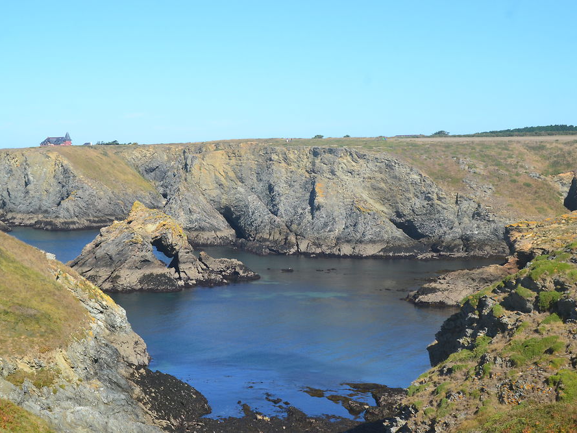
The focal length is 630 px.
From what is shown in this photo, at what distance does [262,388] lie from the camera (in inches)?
2210

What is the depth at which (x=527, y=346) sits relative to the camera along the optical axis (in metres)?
33.0

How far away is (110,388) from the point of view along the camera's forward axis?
146ft

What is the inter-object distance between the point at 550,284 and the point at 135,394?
97.8 ft

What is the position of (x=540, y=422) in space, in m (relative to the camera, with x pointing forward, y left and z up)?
(26.08, -10.42, -8.49)

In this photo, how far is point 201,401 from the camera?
51.0 m

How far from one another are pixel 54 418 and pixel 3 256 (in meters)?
19.9

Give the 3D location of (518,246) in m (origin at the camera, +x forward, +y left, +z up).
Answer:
(57.80, -21.08, -2.73)

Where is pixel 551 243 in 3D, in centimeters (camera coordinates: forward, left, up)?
(5186, -2157, -218)

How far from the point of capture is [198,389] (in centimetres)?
5486

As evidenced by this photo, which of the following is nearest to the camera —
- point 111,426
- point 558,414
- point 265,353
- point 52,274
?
point 558,414

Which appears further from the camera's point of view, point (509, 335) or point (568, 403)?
point (509, 335)

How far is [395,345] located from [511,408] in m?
38.8

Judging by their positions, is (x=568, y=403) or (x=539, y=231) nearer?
(x=568, y=403)

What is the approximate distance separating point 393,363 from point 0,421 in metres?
38.8

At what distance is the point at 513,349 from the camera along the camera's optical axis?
109 ft

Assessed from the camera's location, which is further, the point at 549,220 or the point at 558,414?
the point at 549,220

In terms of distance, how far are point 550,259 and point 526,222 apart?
96.8ft

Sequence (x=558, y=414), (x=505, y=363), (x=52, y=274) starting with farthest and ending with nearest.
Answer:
(x=52, y=274) → (x=505, y=363) → (x=558, y=414)

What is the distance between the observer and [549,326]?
34.0 m

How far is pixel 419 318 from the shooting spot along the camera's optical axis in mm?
78996

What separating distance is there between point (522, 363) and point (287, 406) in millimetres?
24621

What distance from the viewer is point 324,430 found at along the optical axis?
4685 cm
